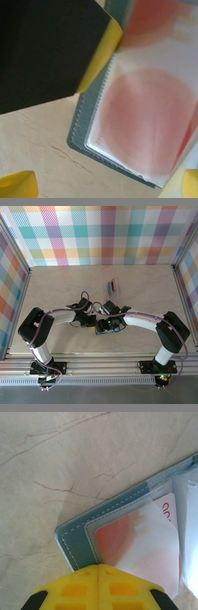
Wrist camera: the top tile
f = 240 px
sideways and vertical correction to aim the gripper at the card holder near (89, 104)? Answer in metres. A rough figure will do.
left 0.01, then up 0.00
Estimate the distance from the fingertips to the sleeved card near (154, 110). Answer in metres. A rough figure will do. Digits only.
0.05
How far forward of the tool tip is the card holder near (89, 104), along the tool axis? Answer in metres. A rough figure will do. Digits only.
0.06
